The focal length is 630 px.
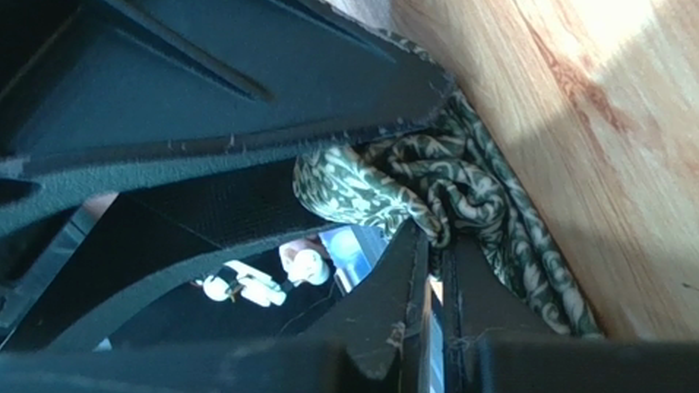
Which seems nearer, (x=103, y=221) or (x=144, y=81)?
(x=144, y=81)

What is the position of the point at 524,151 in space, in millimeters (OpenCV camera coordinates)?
(34, -9, 120)

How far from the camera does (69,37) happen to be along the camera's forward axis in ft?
0.439

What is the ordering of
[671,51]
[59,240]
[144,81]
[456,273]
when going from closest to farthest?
[671,51], [456,273], [144,81], [59,240]

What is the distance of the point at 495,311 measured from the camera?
9.0 centimetres

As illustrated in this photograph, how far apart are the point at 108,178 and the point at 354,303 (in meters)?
0.054

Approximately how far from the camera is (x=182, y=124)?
124 mm

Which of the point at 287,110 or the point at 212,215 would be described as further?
the point at 212,215

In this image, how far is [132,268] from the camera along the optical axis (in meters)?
0.176

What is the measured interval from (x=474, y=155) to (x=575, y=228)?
0.099 ft

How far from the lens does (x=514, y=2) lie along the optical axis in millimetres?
97

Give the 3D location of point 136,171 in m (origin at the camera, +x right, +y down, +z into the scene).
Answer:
(-0.038, -0.005, 0.122)

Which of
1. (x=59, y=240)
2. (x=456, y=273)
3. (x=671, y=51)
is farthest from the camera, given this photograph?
(x=59, y=240)

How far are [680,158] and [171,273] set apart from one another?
0.453 feet

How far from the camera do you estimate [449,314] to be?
92mm

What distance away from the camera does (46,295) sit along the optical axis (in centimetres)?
17.9

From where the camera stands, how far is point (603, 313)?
11.9 cm

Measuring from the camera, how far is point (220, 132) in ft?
0.400

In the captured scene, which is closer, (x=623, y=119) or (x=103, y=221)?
(x=623, y=119)

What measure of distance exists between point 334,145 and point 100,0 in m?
0.053

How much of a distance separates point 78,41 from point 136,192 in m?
0.058

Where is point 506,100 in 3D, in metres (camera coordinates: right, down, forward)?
(0.030, -0.018, 0.116)

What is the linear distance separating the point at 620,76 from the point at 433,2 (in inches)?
2.36
